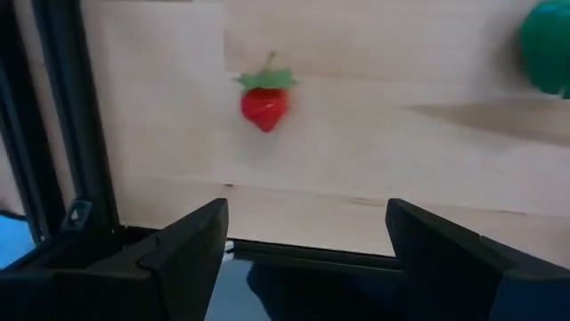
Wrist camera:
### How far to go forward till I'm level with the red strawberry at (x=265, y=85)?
Estimated 9.8 centimetres.

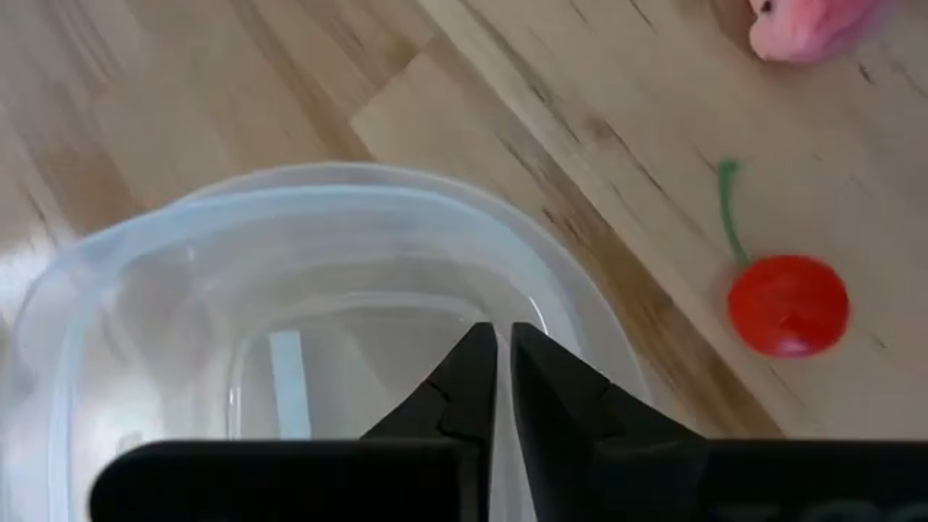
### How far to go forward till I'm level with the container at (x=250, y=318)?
Estimated 4.7 centimetres.

